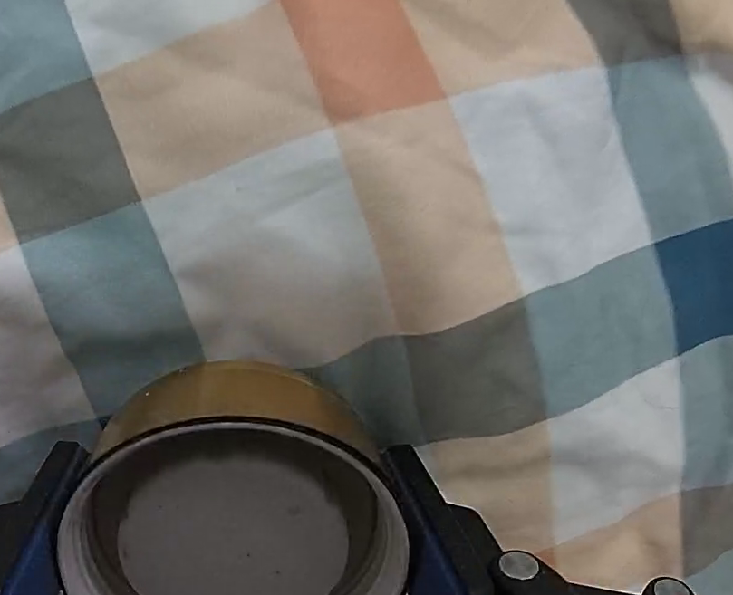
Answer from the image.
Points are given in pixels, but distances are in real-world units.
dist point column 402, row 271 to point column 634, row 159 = 7.2 centimeters
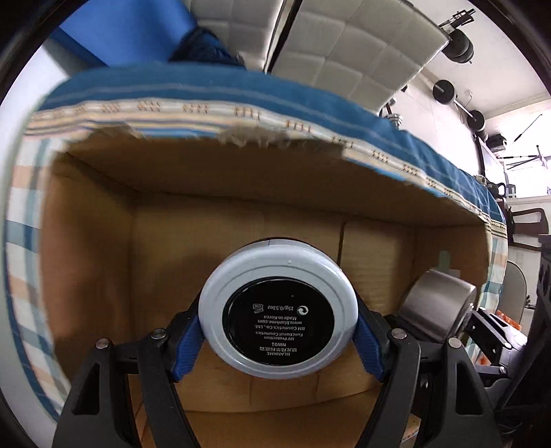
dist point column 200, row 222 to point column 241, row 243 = 4.0 centimeters
